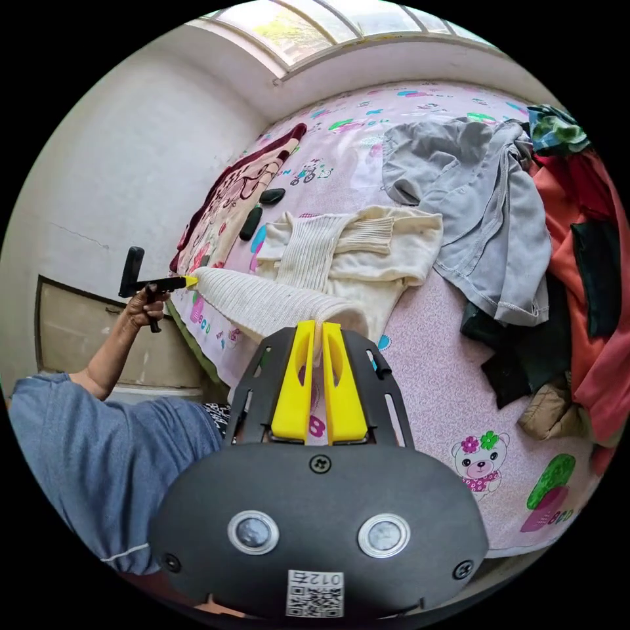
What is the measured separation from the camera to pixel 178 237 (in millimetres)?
1500

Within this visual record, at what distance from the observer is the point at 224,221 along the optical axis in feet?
3.15

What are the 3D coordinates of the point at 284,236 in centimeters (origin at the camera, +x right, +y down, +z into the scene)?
(-11.5, -29.7, 60.8)

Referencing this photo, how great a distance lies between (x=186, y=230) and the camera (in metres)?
1.39

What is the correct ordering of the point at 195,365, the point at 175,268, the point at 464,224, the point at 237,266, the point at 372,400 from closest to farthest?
the point at 372,400 → the point at 464,224 → the point at 237,266 → the point at 175,268 → the point at 195,365

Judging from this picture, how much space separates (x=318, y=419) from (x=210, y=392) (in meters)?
2.35

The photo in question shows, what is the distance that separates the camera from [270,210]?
0.75 meters

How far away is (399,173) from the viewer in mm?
410

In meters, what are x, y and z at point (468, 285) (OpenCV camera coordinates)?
(0.296, -0.069, 0.281)

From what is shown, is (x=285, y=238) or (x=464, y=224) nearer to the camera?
(x=464, y=224)

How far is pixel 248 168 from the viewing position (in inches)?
44.04

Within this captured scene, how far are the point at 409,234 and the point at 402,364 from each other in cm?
29.2

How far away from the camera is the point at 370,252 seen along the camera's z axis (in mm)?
417

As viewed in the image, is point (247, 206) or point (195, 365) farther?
point (195, 365)

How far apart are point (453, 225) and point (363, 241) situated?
0.22 meters

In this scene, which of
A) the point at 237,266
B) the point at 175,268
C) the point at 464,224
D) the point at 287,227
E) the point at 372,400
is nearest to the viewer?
the point at 372,400

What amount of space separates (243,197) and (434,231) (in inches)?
42.43

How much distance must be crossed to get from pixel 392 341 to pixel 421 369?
84mm

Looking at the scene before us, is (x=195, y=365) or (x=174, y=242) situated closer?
(x=174, y=242)

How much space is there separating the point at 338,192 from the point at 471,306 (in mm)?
544

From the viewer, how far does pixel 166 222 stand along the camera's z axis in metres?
1.34

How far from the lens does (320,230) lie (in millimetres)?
482

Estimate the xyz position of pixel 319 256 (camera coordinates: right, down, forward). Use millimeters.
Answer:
(8, -168, 469)
